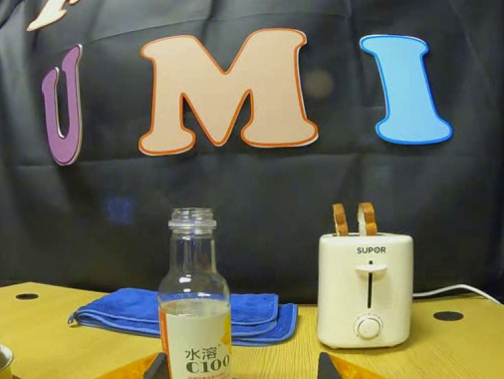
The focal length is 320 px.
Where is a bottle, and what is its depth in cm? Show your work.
Pixel: (194, 314)
Endpoints: (159, 310), (230, 307)
Span in the image = sqrt((230 - 159)^2 + (310 - 307)^2) = 71 px
Physical span ≈ 5.5 cm
Depth = focal length * physical span / span in the image = 320 * 5.5 / 71 = 24.8 cm
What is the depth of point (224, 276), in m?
0.634
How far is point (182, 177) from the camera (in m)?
0.639
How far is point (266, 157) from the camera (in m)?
0.610
